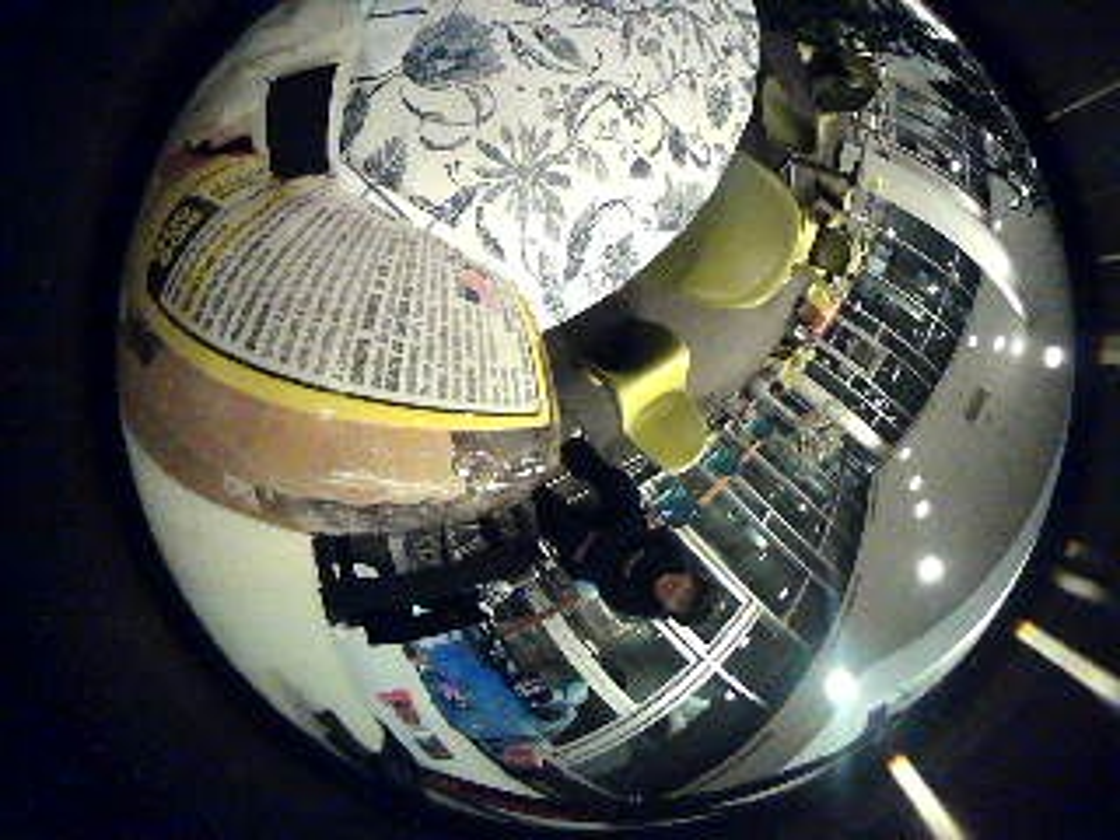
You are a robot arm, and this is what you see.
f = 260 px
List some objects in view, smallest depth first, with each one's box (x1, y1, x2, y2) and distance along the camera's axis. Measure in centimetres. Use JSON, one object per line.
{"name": "yellow-green chair", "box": [644, 154, 816, 308], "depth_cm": 60.8}
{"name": "yellow-green chair", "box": [584, 322, 710, 472], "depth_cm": 142.8}

